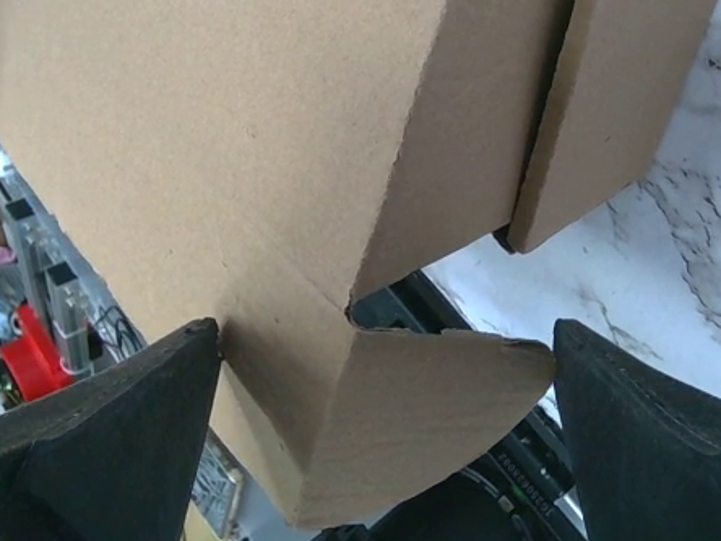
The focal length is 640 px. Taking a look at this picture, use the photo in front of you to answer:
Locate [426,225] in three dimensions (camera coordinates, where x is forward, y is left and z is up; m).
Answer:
(0.112, -0.012, 0.008)

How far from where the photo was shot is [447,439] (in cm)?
14.7

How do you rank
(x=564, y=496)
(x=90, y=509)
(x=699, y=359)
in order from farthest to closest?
(x=564, y=496), (x=699, y=359), (x=90, y=509)

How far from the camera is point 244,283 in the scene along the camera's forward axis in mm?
136

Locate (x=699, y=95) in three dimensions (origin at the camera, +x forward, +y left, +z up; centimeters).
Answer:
(16.1, -9.0, 4.7)

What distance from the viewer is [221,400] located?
0.15 metres

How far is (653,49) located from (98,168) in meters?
0.15

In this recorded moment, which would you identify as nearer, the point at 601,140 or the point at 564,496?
the point at 601,140

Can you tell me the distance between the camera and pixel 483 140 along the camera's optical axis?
0.11 m

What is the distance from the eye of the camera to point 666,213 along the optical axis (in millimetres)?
182

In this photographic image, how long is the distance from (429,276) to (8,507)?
0.730ft

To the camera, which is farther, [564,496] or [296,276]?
[564,496]

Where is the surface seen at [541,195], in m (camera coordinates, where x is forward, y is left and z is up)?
(0.126, -0.037, 0.015)

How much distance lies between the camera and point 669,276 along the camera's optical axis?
0.625 ft

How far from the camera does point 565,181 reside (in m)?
0.13

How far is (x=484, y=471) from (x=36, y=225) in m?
0.78

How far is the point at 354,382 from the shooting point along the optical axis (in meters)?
0.12

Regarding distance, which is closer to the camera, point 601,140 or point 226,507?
point 601,140

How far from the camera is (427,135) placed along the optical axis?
100 millimetres

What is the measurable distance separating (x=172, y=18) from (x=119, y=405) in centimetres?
8.5

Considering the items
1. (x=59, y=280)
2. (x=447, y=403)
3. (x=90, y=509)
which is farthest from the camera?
(x=59, y=280)

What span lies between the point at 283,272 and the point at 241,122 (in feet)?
0.10

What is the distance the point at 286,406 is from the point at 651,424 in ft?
0.24
